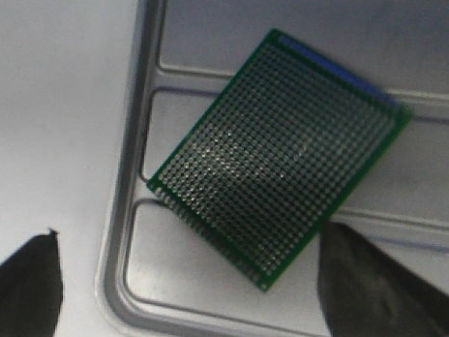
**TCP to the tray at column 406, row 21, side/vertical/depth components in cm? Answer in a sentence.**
Travel 8.0 cm to the right, 4.9 cm up and 7.7 cm forward.

